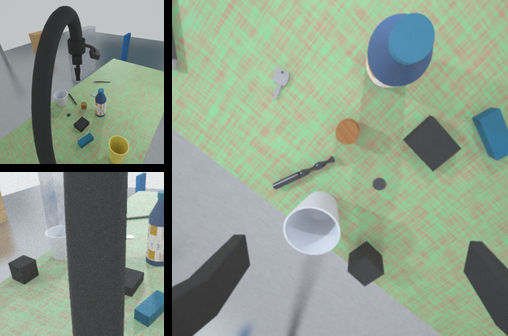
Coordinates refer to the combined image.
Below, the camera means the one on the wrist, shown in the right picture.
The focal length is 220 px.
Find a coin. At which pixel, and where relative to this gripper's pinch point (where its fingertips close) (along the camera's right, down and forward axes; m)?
(379, 183), offset (0.061, -0.015, 0.266)

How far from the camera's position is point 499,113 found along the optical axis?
294 millimetres

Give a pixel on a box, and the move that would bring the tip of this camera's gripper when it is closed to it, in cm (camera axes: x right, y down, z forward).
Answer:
(432, 143), offset (13.2, -8.0, 21.3)

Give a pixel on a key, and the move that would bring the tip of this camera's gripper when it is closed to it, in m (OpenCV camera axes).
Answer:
[280, 80], offset (-0.097, -0.174, 0.225)

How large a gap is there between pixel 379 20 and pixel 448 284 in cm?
49.8

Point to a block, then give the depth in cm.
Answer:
(494, 133), 30.4 cm

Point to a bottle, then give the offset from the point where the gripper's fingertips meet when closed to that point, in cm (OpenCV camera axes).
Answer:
(402,47), offset (3.6, -12.6, 4.1)

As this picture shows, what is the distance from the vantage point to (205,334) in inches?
76.29

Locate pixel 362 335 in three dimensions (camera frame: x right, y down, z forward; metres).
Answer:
(0.185, 1.373, 1.771)

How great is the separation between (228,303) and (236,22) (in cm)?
207.8

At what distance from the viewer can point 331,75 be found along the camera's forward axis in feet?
1.065

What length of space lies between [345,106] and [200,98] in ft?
0.755

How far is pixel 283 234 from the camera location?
1502 millimetres

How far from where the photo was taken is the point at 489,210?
0.372 meters

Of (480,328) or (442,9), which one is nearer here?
(442,9)

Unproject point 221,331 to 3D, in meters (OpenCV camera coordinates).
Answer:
(-1.000, 1.386, 1.907)

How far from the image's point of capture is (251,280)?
5.497ft

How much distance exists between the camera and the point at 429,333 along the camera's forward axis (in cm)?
169.7

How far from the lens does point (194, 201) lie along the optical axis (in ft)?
4.854

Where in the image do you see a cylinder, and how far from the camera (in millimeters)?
[347,131], 319 millimeters

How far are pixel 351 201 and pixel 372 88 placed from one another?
0.645 feet

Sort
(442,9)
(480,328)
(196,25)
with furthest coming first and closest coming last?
(480,328)
(196,25)
(442,9)
